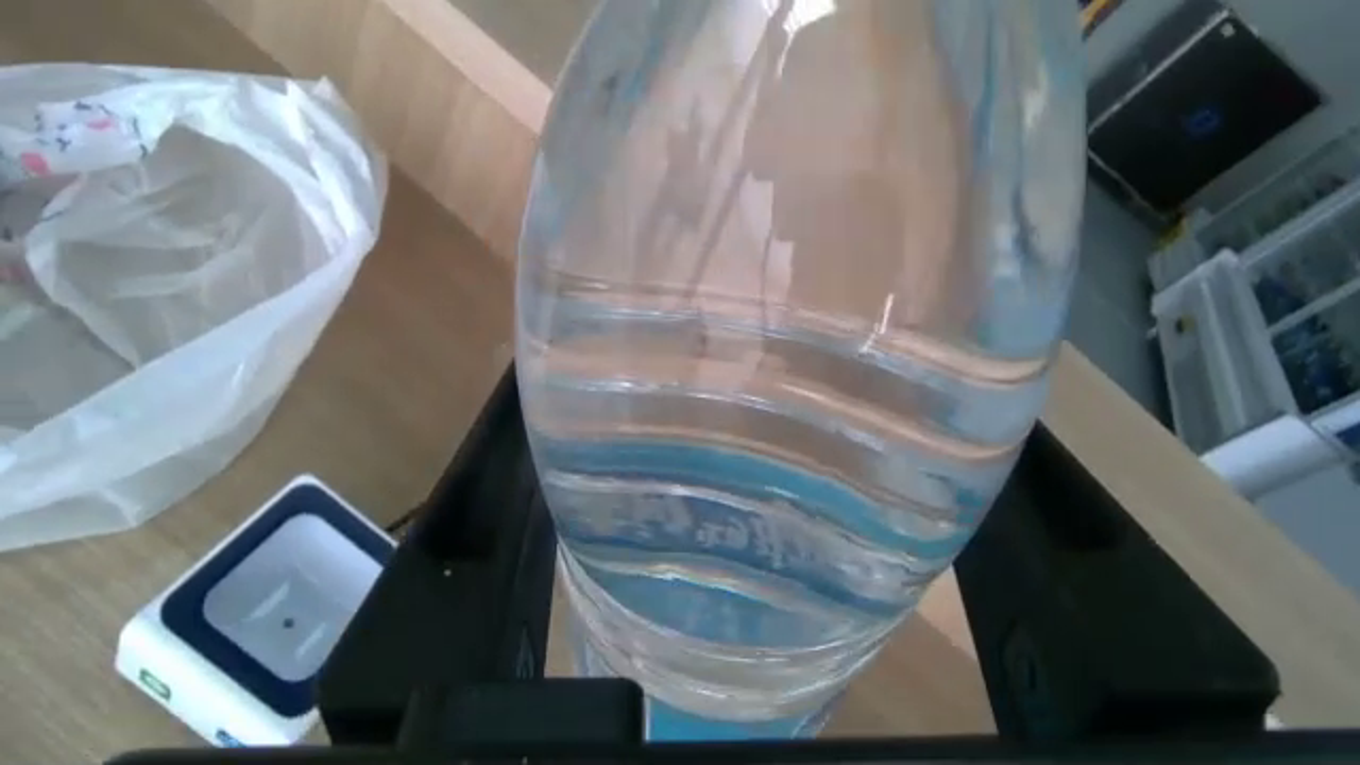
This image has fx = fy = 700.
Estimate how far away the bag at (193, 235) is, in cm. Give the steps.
Actual size ≈ 24.5 cm
Edge pixels: (193, 73), (193, 489)
Size in the image = 489 − 73 = 416 px
Depth = focal length × actual size ÷ size in the image = 700 × 24.5 ÷ 416 = 41.2 cm
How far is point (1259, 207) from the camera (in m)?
3.53
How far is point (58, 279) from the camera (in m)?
0.41
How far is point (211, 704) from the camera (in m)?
0.32
